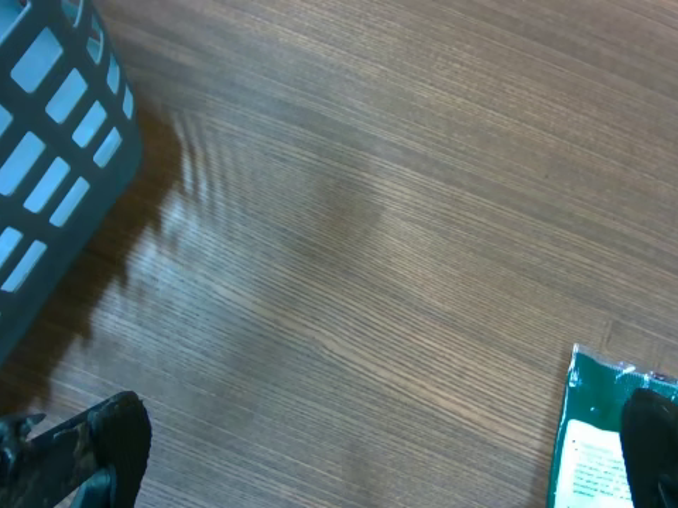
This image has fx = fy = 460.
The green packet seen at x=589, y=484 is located 0.220 metres from the end effector's fingertips.
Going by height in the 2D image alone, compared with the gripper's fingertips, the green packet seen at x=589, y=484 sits lower.
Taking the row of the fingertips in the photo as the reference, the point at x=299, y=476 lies below it.
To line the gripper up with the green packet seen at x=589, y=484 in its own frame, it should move 0.115 metres to the right and 0.157 metres down.
